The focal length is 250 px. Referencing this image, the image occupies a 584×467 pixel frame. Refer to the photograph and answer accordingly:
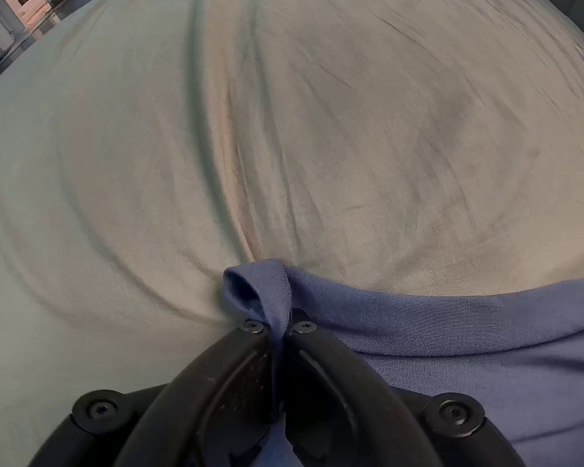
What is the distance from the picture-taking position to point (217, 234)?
0.107 meters

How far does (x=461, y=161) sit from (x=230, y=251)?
0.129 m

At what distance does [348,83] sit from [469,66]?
11.2cm

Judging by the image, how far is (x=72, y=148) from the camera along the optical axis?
0.408ft

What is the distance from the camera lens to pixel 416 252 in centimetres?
10.3

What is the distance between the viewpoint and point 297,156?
0.113m

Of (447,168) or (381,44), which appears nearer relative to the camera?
(447,168)

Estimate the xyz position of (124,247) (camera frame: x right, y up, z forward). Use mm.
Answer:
(-84, -9, 106)

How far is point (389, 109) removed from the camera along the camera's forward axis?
120 millimetres

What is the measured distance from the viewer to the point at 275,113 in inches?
4.71

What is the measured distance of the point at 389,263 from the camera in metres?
0.103

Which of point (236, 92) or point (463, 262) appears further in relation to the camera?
point (236, 92)

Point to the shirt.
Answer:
(493, 356)

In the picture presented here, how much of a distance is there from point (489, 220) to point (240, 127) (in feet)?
0.466

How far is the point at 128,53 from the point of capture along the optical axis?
0.148 m

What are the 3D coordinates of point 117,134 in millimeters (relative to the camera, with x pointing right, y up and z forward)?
(-113, 61, 123)

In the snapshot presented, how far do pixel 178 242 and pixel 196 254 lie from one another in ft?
0.036
